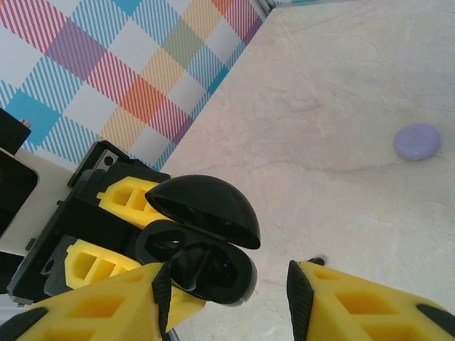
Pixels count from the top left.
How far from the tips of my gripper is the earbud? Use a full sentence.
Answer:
From the fingertips, the distance to the earbud comes to 1.7 cm.
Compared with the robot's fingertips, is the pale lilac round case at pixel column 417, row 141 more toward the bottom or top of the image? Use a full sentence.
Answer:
The pale lilac round case at pixel column 417, row 141 is nearer the top of the image than the robot's fingertips.
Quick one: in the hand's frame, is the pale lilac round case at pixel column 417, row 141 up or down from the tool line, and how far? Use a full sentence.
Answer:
The gripper's vertical error to the pale lilac round case at pixel column 417, row 141, expressed in its own frame, is 4.6 cm down.
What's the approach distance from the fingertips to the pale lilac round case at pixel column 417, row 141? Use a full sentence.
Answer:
The remaining forward travel before the fingers are even with the pale lilac round case is 26.0 cm.
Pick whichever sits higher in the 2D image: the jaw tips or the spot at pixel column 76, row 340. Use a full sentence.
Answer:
In the 2D image, the jaw tips appear higher than the spot at pixel column 76, row 340.
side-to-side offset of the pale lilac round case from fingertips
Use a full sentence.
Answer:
The sideways correction needed to align the end effector with the pale lilac round case is 23.8 cm right.
